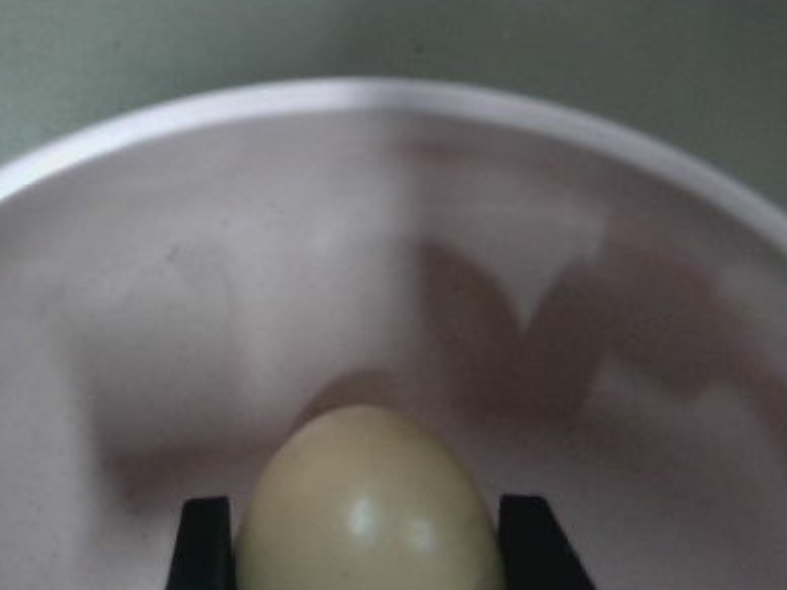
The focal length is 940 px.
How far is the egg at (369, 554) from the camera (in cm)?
14.0
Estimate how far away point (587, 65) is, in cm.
16.3
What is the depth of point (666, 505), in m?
0.145
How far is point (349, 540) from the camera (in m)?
0.132
